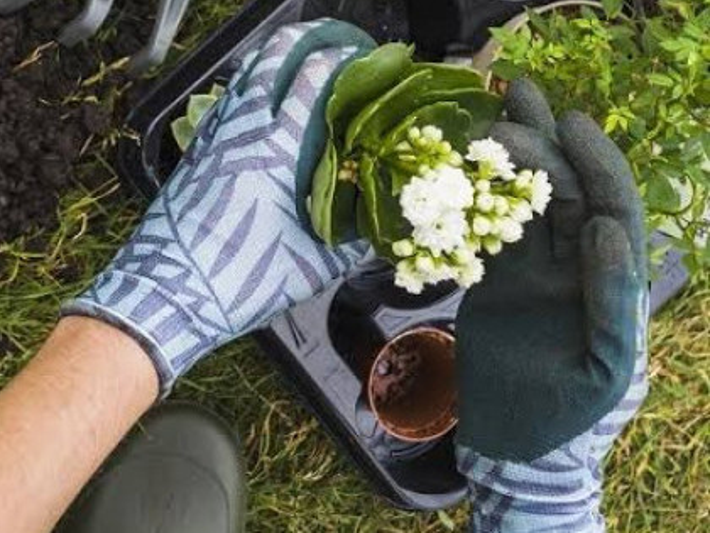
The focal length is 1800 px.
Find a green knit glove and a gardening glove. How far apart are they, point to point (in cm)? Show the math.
Green knit glove: at (555, 295), depth ≈ 92.3 cm
Gardening glove: at (234, 210), depth ≈ 97.9 cm
Difference in the image plane ≈ 16.6 cm
Depth difference = 97.9 - 92.3 = 5.6 cm
Total distance = √(difference in the image plane² + depth difference²) = √(16.6² + 5.6²) = 17.5 cm
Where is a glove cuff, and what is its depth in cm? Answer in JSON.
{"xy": [146, 322], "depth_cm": 95.7}
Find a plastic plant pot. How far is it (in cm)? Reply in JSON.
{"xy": [415, 384], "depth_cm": 108.9}
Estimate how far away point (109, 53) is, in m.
1.107
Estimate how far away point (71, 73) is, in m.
1.097
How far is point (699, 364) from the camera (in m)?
1.167
